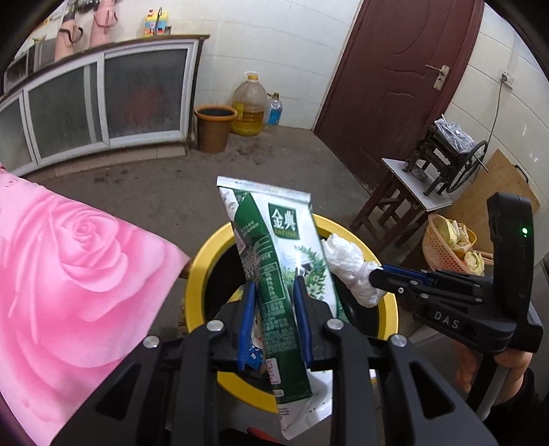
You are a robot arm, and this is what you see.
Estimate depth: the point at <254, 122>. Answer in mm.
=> 1437 millimetres
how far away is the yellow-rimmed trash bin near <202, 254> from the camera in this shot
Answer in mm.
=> 235 millimetres
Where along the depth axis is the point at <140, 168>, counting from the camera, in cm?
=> 100.1 centimetres
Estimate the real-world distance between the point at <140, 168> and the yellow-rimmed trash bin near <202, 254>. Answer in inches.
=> 43.7 inches
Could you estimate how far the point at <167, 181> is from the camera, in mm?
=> 982 millimetres
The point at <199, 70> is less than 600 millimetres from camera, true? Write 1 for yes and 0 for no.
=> 0
